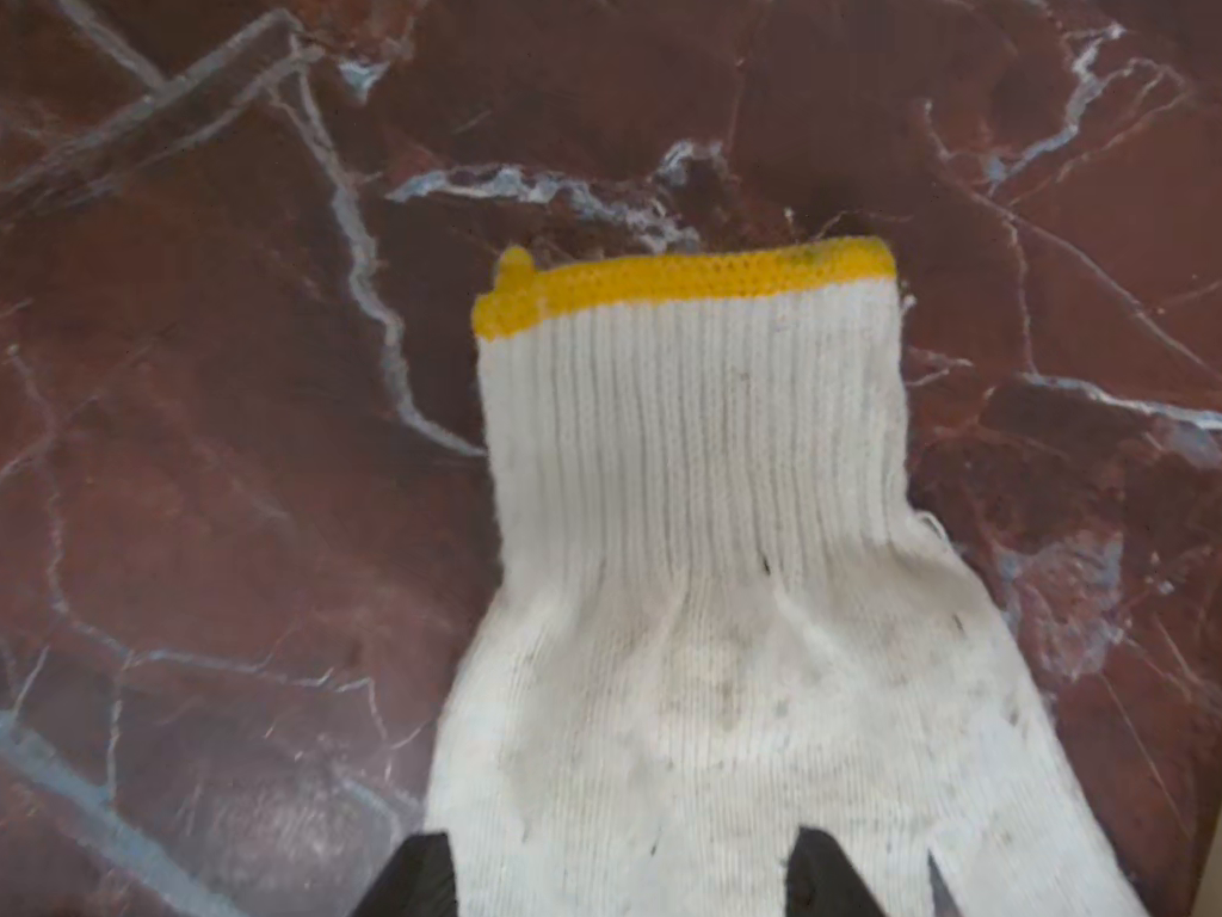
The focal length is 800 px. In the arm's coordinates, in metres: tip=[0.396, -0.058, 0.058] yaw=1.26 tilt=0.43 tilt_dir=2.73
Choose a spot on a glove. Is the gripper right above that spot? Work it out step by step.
Glove: pixel (742, 666)
Going straight down, the gripper lands at: (604, 723)
Gap right in the picture: about 0.024 m
Gap up in the picture: about 0.010 m
Picture right, in the arm's axes = (cos(yaw), sin(yaw)) = (cos(1.26), sin(1.26)) = (0.306, 0.952)
Picture up, in the arm's axes = (-sin(yaw), cos(yaw)) = (-0.952, 0.306)
Move = gap right * picture right + gap up * picture up = 0.024 * (0.306, 0.952) + 0.010 * (-0.952, 0.306) = (-0.002, 0.026) m
Target = tip + move = (0.396, -0.058) + (-0.002, 0.026) = (0.394, -0.032) m
Distance to move = sqrt((-0.002)^2 + 0.026^2) = 0.026 m
Lined up (within 0.02 m)? 0.026 >= 0.02, so no
